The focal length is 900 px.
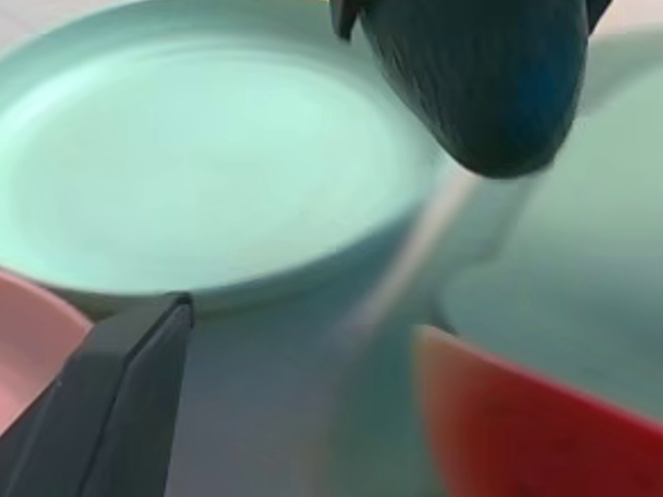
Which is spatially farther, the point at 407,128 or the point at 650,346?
the point at 407,128

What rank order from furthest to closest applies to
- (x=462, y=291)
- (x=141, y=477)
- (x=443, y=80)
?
(x=462, y=291) > (x=443, y=80) > (x=141, y=477)

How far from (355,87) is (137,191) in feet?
0.348

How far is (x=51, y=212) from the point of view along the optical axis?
0.339 meters

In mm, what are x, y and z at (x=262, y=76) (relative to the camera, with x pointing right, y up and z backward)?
(-30, 75, -400)

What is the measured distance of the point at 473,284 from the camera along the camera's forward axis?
0.301 meters

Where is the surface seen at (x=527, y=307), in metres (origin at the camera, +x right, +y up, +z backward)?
(0.064, -0.020, -0.292)

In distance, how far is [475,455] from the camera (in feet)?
0.623

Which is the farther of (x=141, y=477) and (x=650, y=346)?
(x=650, y=346)

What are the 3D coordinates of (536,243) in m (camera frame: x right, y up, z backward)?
(0.072, 0.001, -0.314)

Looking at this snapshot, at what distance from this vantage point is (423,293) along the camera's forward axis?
301 millimetres

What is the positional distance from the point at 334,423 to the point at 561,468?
9.8 centimetres

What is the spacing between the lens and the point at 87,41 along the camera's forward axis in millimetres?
407

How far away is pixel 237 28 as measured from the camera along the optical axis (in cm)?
41.7

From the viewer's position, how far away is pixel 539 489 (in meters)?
0.183

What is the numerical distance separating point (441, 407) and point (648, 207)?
167 mm

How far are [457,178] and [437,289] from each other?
0.061 metres

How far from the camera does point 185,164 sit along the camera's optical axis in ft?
1.178

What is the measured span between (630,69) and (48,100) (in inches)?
9.91

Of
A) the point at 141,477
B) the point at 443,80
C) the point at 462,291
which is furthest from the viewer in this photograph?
the point at 462,291

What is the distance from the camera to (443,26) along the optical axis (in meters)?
0.230

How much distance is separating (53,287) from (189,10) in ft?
0.599

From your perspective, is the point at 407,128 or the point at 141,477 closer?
the point at 141,477
